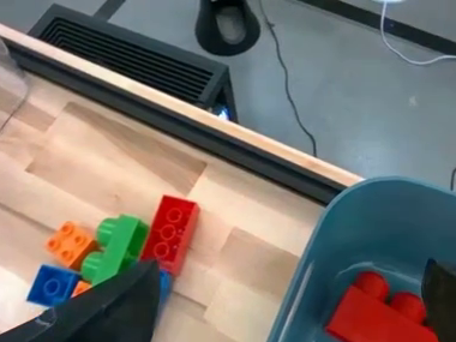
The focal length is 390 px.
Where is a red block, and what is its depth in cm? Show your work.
Location: (175, 220)
Endpoints: (151, 228), (190, 241)
Size in the image = sqrt((190 - 151)**2 + (241 - 228)**2) = 41 px
Actual size ~ 3.5 cm
Distance from the camera = focal length * actual size / size in the image = 390 * 3.5 / 41 = 33.3 cm
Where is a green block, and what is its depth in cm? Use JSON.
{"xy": [123, 232], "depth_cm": 32.6}
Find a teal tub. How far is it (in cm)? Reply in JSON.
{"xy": [397, 222], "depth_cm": 27.1}
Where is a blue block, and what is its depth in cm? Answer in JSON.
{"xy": [55, 281], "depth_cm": 32.4}
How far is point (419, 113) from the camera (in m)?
1.356
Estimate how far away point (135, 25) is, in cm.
155.7
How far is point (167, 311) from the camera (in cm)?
33.4
